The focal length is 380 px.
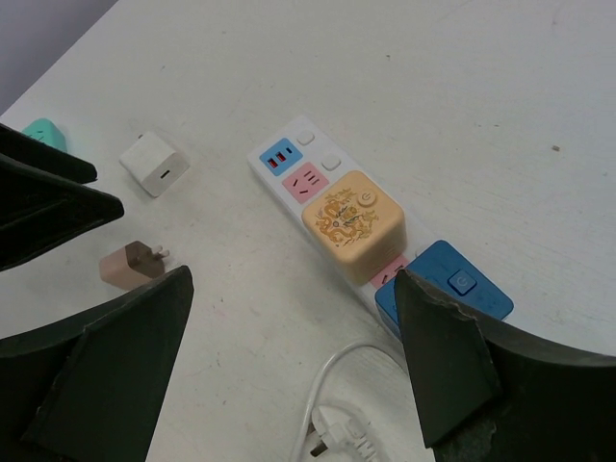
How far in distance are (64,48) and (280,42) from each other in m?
0.42

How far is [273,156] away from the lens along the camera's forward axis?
0.38m

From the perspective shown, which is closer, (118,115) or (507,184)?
(507,184)

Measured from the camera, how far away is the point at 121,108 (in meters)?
0.52

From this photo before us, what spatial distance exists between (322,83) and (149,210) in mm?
249

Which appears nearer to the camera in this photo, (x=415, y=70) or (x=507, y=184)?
(x=507, y=184)

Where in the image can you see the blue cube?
(452, 290)

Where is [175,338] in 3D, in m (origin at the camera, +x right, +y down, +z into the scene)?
(-0.048, 0.037, 0.135)

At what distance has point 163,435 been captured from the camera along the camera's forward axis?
318 mm

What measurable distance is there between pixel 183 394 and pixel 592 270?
351 millimetres

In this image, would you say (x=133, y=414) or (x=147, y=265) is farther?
(x=147, y=265)

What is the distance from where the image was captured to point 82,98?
0.55 metres

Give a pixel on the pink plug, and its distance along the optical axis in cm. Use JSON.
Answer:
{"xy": [130, 265], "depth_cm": 35.1}

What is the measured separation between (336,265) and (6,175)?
0.21 m

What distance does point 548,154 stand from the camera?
33.8 centimetres

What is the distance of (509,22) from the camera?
413 millimetres

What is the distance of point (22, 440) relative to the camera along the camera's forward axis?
6.6 cm

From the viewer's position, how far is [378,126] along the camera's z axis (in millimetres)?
397

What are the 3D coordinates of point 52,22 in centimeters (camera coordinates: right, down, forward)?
(-42.5, -35.5, 61.9)
